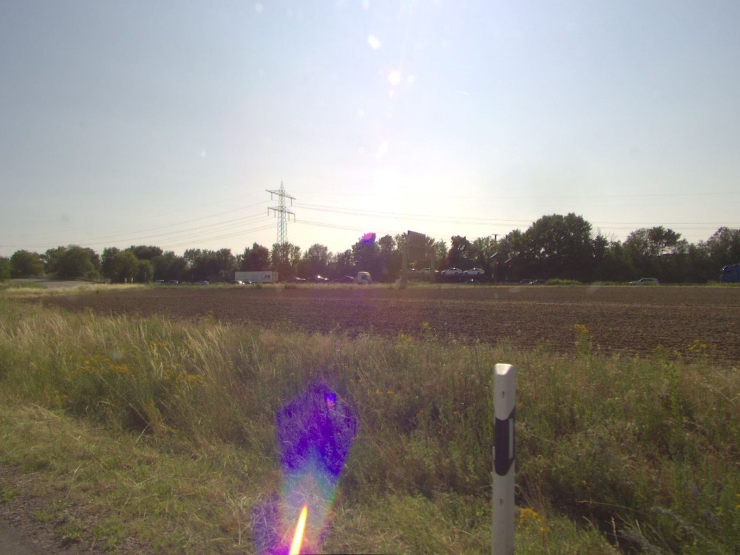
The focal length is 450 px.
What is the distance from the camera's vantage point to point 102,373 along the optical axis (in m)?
6.33

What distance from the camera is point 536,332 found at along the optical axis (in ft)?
36.1

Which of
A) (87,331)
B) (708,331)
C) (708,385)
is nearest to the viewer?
(708,385)

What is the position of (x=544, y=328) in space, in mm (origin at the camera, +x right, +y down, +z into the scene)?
(4349, 1235, 11609)

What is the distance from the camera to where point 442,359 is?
243 inches

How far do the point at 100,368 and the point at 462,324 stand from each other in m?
8.87

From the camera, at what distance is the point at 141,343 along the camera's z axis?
8699 mm

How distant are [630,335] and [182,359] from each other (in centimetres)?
936

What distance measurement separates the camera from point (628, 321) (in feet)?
42.9

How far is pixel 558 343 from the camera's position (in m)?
9.56

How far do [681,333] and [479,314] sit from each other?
5.81 metres

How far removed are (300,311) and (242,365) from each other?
34.6 ft

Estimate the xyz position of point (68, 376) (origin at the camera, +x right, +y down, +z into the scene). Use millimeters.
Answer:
(-4783, 1508, 6923)

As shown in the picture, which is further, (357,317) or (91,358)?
(357,317)

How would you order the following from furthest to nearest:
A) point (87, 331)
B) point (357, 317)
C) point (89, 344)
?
point (357, 317)
point (87, 331)
point (89, 344)

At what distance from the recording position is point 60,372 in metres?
6.93

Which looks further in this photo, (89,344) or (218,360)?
(89,344)

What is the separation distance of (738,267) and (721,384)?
315 ft

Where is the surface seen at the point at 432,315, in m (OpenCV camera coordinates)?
(2.08, 1.23, 15.41)

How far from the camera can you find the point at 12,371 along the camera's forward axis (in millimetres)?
6665

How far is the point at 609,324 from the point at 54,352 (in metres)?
12.9

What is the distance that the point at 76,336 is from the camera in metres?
9.00

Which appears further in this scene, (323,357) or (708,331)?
(708,331)
